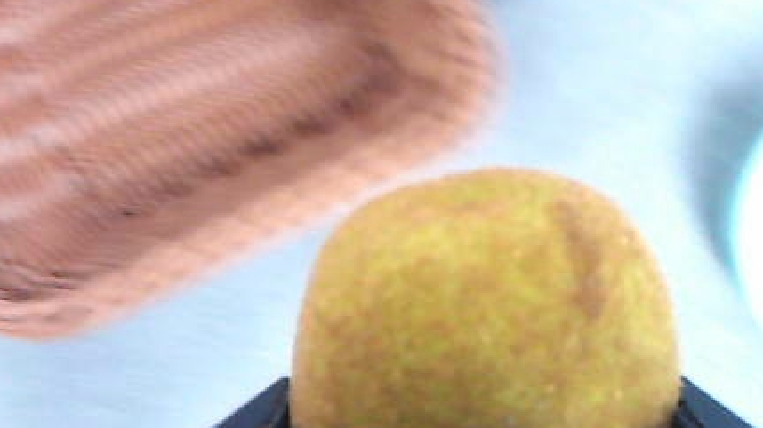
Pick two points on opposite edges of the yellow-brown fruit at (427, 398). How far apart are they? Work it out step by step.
Physical size ≈ 5.0 cm
Edges: (290, 398), (676, 398)
Size in pixels = 676 - 290 = 386 px
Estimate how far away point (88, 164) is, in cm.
31.5
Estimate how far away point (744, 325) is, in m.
0.349
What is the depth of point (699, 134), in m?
0.348
